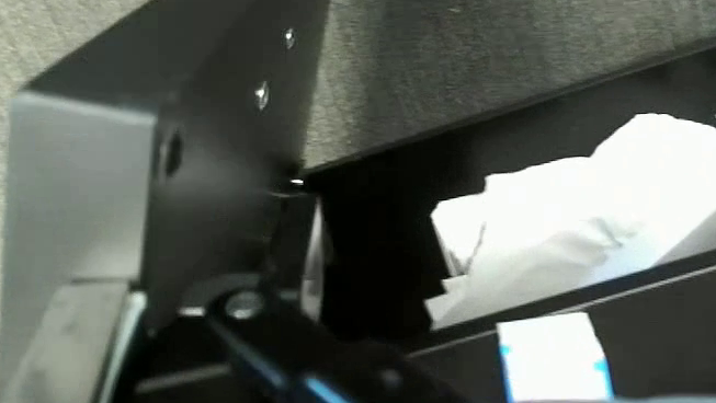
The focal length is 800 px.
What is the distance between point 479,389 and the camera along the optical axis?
496mm

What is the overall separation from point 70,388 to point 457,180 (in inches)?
29.44

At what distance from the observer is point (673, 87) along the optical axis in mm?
769

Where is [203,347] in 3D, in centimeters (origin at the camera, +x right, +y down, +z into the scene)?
(-2.1, 2.0, 11.4)

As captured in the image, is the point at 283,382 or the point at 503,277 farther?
the point at 503,277

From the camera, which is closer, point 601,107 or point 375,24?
point 601,107

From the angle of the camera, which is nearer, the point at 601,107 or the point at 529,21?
the point at 601,107

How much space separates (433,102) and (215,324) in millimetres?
858

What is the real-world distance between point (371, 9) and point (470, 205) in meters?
0.27

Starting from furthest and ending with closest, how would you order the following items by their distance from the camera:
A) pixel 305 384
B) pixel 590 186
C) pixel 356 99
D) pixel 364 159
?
1. pixel 356 99
2. pixel 364 159
3. pixel 590 186
4. pixel 305 384

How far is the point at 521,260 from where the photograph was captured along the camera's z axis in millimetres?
776

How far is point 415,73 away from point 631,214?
1.090 ft

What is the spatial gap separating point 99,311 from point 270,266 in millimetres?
27

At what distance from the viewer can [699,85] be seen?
30.12 inches

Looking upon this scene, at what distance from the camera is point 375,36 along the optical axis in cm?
93.0

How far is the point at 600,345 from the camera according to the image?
0.49 metres

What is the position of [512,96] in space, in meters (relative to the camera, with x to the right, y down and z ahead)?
(0.183, -0.124, 0.935)

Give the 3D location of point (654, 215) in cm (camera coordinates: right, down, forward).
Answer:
(26.3, 1.2, 70.2)

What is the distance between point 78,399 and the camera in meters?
0.10

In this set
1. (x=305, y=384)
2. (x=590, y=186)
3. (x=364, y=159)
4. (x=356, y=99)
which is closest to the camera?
(x=305, y=384)

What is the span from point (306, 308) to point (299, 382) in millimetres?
28

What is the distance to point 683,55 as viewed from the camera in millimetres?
757

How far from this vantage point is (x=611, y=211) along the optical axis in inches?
28.49
